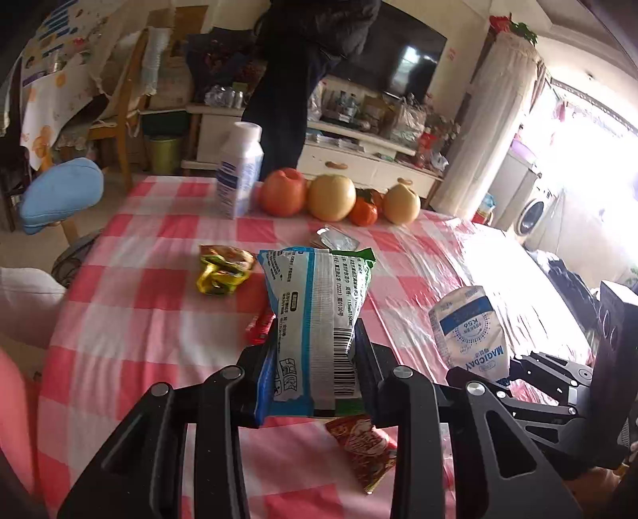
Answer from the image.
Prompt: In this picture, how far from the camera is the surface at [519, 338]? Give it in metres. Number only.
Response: 0.328

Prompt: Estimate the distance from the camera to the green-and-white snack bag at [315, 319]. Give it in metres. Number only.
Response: 0.105

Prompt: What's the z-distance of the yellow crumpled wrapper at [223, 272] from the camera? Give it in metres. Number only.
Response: 0.232

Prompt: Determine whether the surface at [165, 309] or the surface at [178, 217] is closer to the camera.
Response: surface at [165, 309]

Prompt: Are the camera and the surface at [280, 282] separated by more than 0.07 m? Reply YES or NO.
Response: YES.

